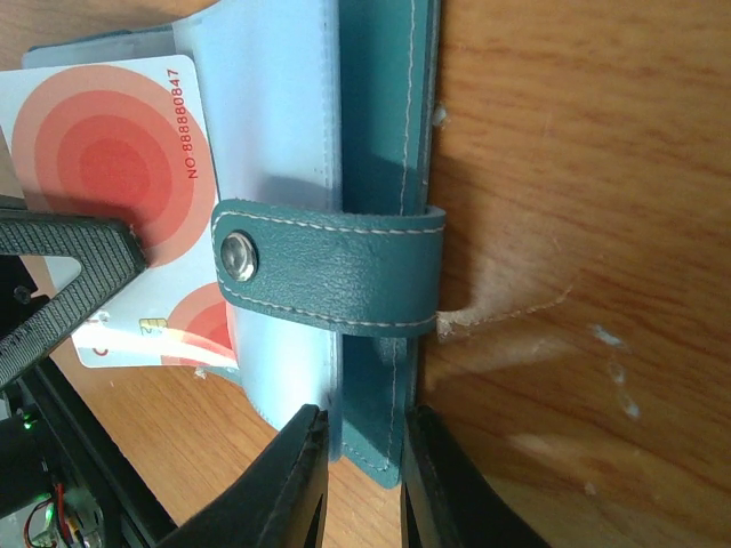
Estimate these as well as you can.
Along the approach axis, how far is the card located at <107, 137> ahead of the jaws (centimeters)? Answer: approximately 5.3 cm
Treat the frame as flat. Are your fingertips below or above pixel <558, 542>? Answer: above
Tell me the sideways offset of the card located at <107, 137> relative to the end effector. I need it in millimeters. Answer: left 72 mm
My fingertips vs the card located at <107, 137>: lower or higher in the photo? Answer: lower
